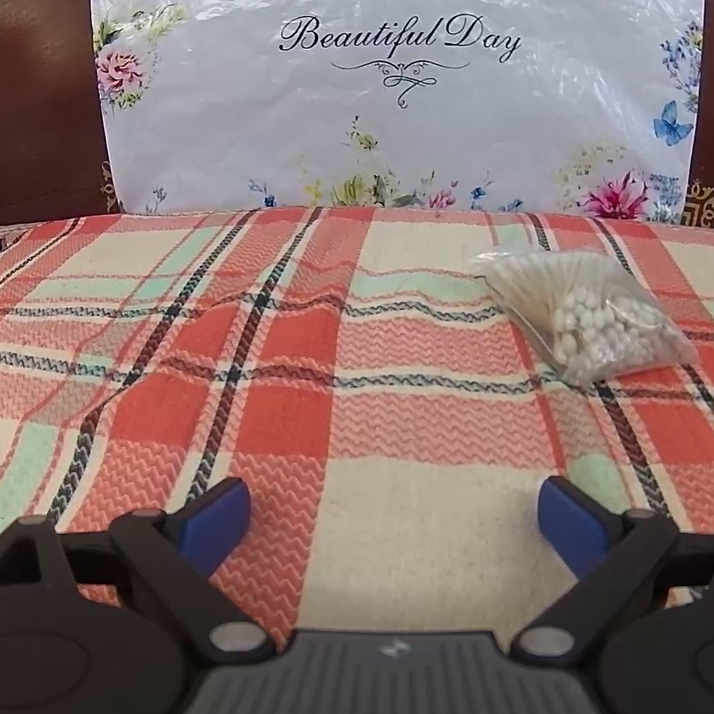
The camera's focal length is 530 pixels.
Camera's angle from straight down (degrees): 54
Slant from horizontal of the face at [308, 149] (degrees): 90
